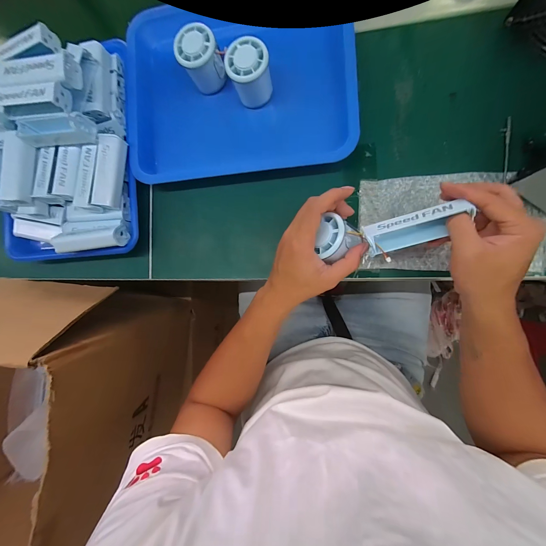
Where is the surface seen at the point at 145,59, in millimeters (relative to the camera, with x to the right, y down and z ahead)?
(-200, -334, 395)

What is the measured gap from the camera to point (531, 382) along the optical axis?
0.262 m

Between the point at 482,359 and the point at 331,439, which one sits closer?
the point at 331,439

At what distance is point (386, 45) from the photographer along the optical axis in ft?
1.132

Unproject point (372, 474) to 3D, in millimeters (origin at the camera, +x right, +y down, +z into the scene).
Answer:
(84, 172, 214)

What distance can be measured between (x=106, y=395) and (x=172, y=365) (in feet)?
0.674

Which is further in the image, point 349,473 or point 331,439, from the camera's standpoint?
point 331,439

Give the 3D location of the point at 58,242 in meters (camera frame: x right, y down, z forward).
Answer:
(-0.318, -0.045, 0.374)

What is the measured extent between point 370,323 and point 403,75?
38.9 cm

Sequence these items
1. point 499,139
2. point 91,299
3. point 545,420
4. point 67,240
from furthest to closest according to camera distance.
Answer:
point 91,299 > point 67,240 > point 499,139 > point 545,420

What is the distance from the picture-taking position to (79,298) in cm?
43.4

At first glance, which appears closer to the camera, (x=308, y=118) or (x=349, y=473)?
(x=349, y=473)

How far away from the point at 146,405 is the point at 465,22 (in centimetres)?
81.1

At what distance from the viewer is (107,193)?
1.190 feet

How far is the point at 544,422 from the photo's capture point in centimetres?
27.0

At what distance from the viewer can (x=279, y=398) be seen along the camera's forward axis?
323mm

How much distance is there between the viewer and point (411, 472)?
0.218m

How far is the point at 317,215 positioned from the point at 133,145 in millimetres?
314

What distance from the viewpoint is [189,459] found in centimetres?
25.0

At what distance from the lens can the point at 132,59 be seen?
1.271 feet

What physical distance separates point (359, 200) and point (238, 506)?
353mm

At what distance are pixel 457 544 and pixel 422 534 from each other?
0.021 meters

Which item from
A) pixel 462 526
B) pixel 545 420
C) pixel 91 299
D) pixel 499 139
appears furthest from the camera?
pixel 91 299
